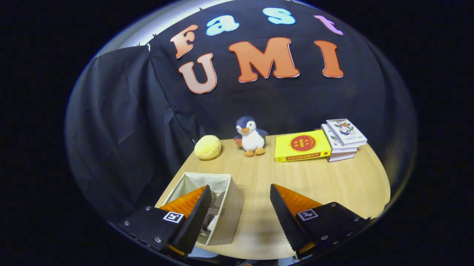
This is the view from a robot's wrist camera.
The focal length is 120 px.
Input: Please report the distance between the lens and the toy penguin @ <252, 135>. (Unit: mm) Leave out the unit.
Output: 587
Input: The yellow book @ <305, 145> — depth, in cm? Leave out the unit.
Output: 50.0
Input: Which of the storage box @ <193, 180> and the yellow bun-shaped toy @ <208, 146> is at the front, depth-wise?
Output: storage box
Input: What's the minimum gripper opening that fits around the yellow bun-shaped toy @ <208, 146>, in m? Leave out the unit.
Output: 0.146
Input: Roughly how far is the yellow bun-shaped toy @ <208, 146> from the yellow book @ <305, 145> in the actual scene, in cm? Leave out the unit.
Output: 48.6
